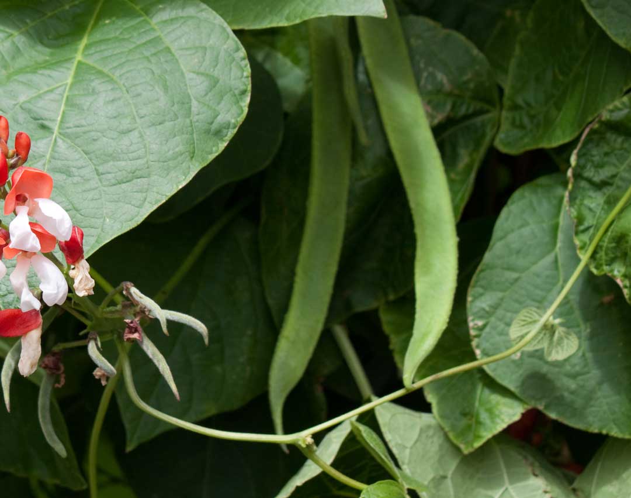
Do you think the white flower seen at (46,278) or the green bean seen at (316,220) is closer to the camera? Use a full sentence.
Out of the white flower seen at (46,278) and the green bean seen at (316,220), closest to the camera is the white flower.
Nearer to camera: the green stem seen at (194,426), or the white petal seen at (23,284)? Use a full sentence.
When the green stem seen at (194,426) and the white petal seen at (23,284) are compared by distance to the camera, the closer is the white petal.
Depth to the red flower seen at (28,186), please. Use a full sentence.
The camera is separated from the red flower seen at (28,186) by 41.6 cm.
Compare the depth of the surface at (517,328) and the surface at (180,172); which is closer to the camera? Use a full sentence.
Of the surface at (517,328) and the surface at (180,172), the one in front from the camera's view is the surface at (180,172).
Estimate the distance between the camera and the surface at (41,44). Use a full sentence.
The camera sees the surface at (41,44) at a depth of 52.3 cm.
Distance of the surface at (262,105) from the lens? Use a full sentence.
Looking through the camera, the surface at (262,105) is about 65.4 cm away.
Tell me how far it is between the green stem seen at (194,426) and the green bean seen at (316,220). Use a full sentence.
The direct distance between the green stem seen at (194,426) and the green bean seen at (316,220) works out to 16.2 cm.
